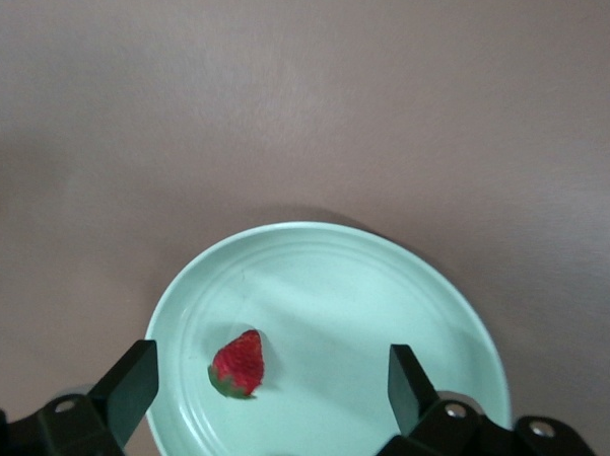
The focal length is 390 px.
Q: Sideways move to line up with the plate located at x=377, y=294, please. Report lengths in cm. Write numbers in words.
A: right by five centimetres
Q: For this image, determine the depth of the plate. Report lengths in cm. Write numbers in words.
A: twenty-two centimetres
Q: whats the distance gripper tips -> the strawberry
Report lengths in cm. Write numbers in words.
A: seven centimetres
